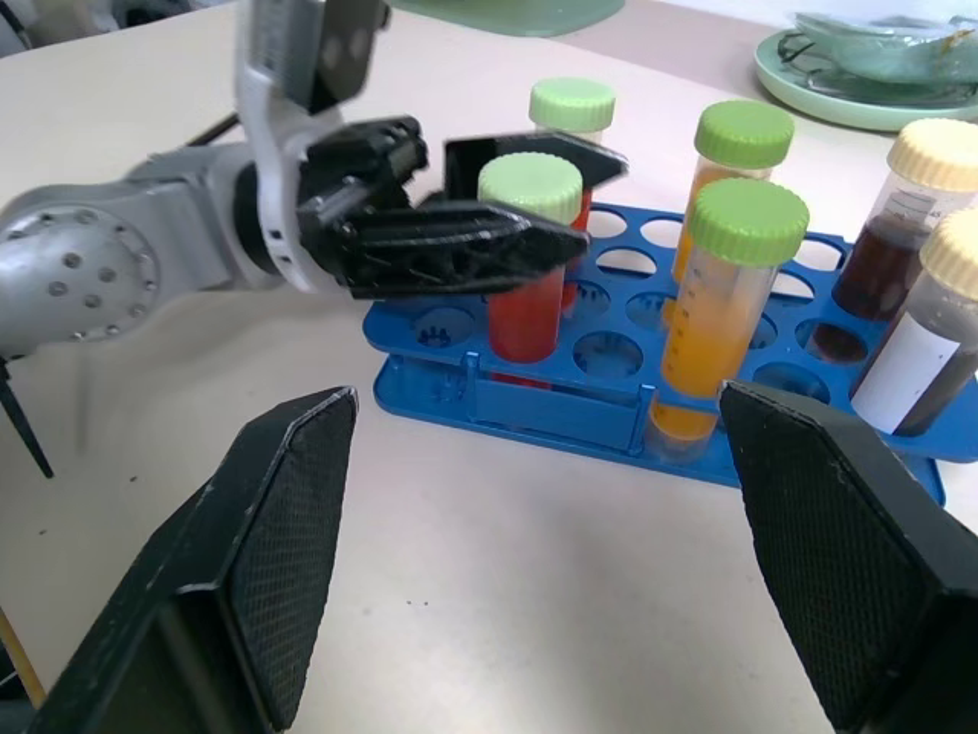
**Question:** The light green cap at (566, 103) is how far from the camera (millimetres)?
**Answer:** 230

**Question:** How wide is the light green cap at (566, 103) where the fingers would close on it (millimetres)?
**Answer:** 32

